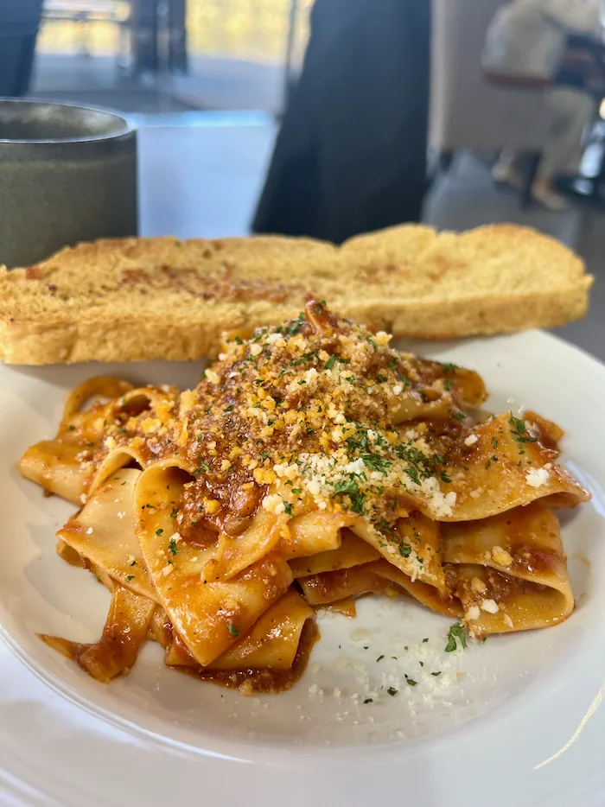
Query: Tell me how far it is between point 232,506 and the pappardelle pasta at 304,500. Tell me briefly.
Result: Point 232,506 and the pappardelle pasta at 304,500 are 0.024 metres apart.
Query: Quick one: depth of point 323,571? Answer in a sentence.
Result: From the look of it, point 323,571 is 0.312 metres from the camera.
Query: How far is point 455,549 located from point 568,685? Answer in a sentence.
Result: The segment joining point 455,549 and point 568,685 has a length of 0.054 metres.
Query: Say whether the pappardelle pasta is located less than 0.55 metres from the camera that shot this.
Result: Yes
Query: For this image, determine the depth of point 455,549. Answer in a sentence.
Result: From the look of it, point 455,549 is 0.317 metres from the camera.
